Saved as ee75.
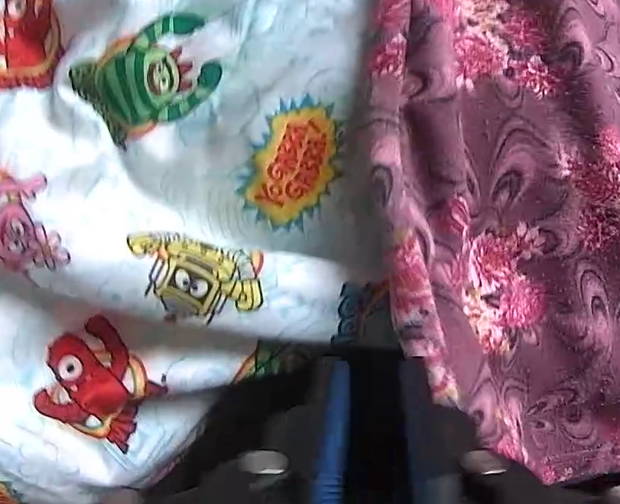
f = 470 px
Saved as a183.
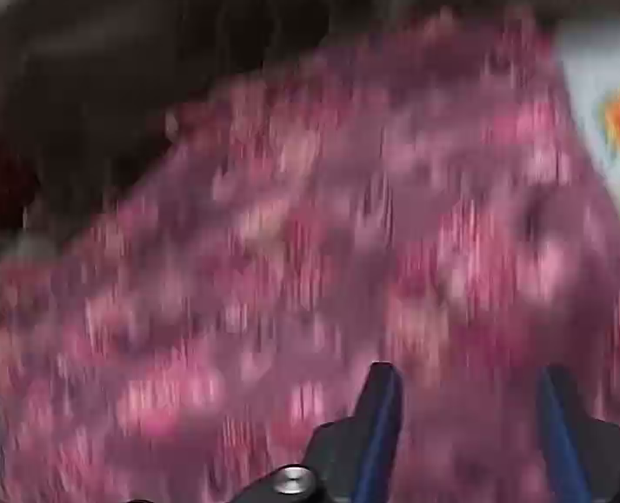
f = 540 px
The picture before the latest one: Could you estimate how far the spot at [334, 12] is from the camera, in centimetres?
14.7
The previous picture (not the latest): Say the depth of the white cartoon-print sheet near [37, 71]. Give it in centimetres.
13.0
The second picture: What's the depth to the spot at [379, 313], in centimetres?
20.0
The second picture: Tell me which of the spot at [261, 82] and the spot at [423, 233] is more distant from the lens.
spot at [261, 82]
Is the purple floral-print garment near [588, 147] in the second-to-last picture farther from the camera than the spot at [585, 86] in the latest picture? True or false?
false
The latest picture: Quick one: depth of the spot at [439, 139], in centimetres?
22.1
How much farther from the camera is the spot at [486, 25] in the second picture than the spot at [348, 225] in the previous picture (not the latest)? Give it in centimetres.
9.9
